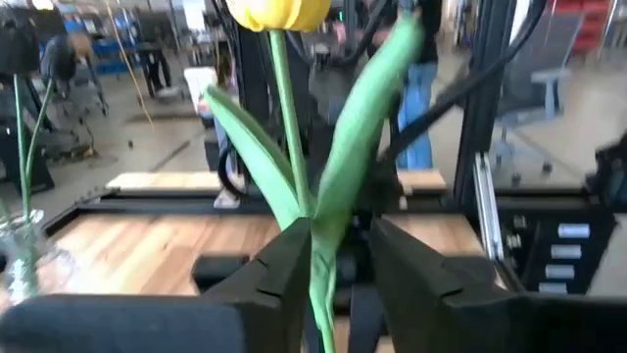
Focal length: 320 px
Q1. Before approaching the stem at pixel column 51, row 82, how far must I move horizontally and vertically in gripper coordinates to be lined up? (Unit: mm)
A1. Left: 309 mm; up: 37 mm

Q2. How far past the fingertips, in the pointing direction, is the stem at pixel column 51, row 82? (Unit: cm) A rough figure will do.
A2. Approx. 27 cm

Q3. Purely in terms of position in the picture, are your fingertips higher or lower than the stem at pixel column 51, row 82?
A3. Lower

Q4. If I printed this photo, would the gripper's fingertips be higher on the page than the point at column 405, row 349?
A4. Yes

